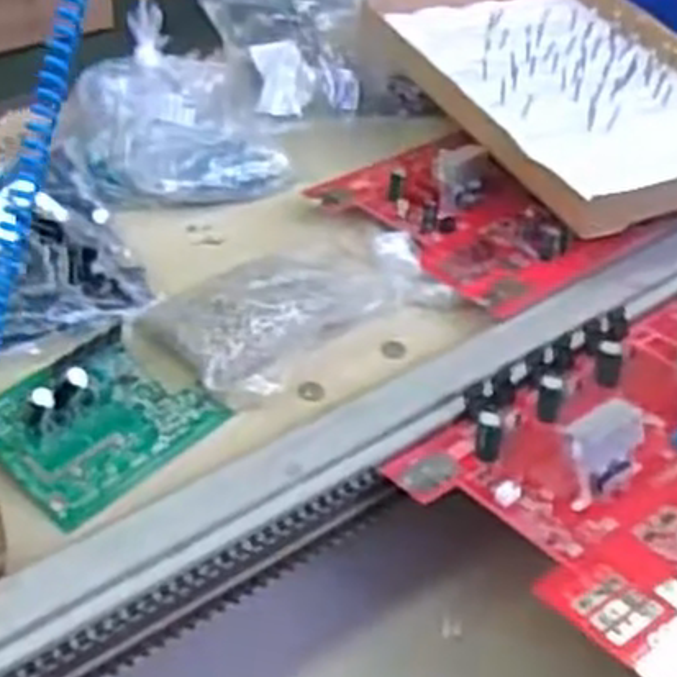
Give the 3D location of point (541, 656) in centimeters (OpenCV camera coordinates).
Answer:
(11.8, 18.5, 70.9)

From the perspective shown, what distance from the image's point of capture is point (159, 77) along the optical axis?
0.943 m

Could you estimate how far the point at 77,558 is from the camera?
601 millimetres

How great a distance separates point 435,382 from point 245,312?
0.131m

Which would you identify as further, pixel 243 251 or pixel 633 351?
pixel 243 251

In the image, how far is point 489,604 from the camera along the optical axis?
0.738 m

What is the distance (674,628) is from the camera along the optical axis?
0.593m

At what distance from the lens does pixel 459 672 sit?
2.304ft

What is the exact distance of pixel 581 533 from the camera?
0.640 m

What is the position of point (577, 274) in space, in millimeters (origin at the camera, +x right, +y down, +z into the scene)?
(171, -47, 829)

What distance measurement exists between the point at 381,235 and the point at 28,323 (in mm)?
256

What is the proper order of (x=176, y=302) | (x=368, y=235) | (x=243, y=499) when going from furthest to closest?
(x=368, y=235) > (x=176, y=302) > (x=243, y=499)

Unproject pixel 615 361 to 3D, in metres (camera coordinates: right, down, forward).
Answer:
(0.177, 0.013, 0.750)

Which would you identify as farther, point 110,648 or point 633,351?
point 633,351

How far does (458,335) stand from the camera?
31.49 inches

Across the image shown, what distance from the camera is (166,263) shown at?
0.859 meters

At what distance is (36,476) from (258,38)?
543 millimetres

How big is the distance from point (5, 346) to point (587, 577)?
383mm

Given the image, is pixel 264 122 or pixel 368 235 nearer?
pixel 368 235

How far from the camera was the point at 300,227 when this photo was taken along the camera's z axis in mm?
872

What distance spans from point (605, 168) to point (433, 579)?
0.317 meters

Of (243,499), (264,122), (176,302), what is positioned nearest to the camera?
(243,499)

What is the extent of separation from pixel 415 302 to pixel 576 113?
0.754 feet
